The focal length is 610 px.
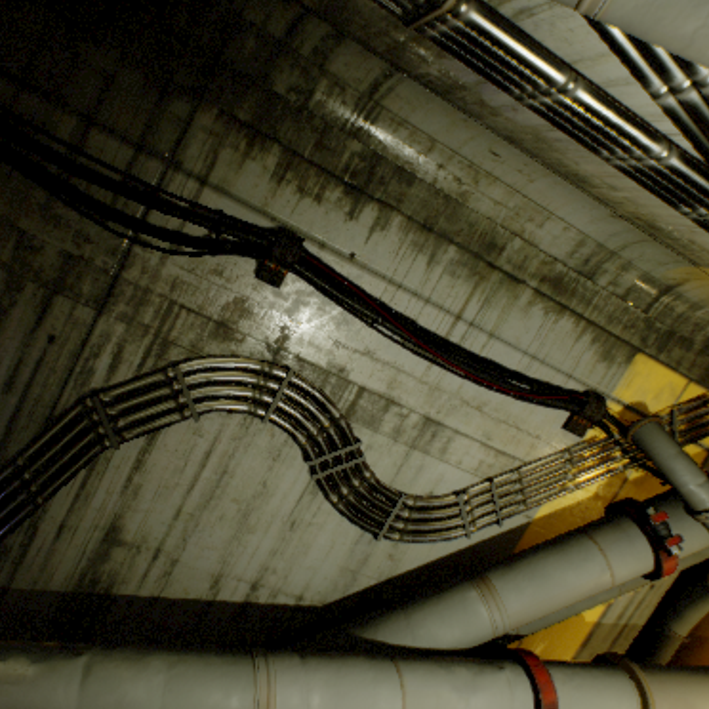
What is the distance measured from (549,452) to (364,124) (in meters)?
3.22

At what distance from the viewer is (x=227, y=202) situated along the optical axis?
4071 millimetres

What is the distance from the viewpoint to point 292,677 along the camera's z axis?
4.05 meters

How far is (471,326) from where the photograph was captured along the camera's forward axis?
16.3ft

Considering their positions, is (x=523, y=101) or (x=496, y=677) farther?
(x=496, y=677)

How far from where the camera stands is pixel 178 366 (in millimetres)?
4192

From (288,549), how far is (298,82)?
3572 mm

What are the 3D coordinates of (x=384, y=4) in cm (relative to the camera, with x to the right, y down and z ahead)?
(12, -156, 271)

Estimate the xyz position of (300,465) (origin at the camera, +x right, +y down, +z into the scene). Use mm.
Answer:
(-445, 879, 4845)

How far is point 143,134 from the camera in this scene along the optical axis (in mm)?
3772

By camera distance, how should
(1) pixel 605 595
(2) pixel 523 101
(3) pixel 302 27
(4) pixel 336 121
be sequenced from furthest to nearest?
(1) pixel 605 595 > (4) pixel 336 121 > (3) pixel 302 27 > (2) pixel 523 101

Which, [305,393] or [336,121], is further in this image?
[305,393]

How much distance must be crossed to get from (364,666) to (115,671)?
168 centimetres

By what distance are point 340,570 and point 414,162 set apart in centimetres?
336

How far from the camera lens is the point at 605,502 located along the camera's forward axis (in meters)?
5.94

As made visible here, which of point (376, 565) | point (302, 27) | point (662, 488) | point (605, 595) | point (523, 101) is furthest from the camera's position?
point (662, 488)

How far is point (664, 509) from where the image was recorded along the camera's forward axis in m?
5.38

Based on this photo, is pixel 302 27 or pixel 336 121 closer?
pixel 302 27

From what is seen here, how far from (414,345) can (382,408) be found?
57cm

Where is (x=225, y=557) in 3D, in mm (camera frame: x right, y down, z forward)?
(-1049, 1634, 4879)

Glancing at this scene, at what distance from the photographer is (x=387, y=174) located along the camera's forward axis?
438 cm

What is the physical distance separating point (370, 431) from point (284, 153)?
2244 mm

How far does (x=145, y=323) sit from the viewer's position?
413 cm
